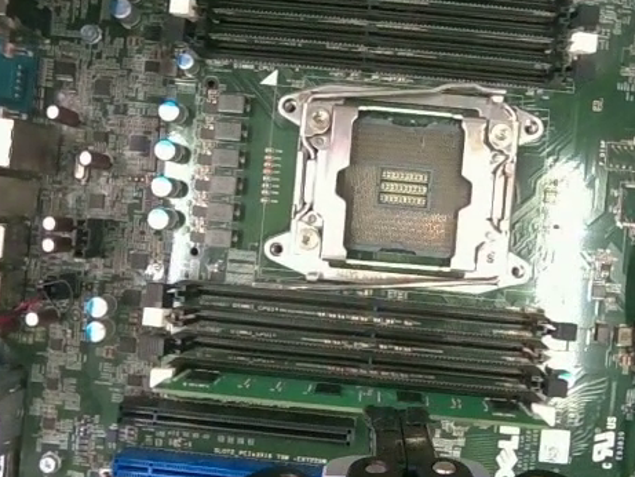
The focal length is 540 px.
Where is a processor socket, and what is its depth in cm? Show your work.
Position in the image: (401, 184)
Edges: (297, 175), (511, 193)
Apparent span = √((511 - 297)² + (193 - 175)²) = 215 px
Real span ≈ 8.2 cm
Distance from the camera = focal length × real span / apparent span = 540 × 8.2 / 215 = 20.6 cm
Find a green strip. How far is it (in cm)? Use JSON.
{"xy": [353, 393], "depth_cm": 19.5}
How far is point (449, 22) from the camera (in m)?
0.21
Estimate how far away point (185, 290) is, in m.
0.20
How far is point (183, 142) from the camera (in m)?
0.21
